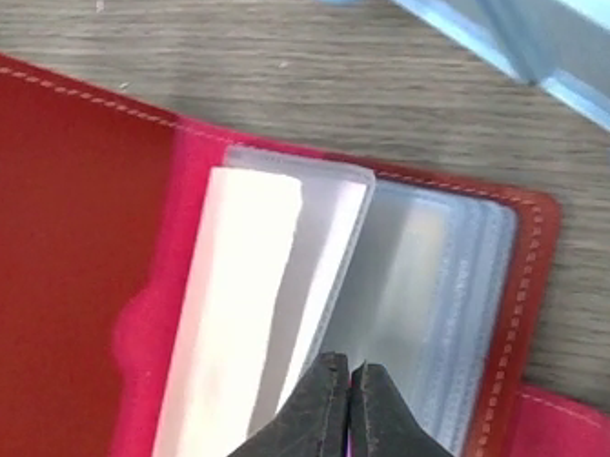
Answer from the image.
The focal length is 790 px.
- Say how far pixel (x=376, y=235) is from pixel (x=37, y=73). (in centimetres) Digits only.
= 7
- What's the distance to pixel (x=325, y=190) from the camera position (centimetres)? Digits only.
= 15
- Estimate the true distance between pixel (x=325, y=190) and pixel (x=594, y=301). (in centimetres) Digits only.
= 7
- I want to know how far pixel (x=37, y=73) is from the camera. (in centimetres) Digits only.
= 16
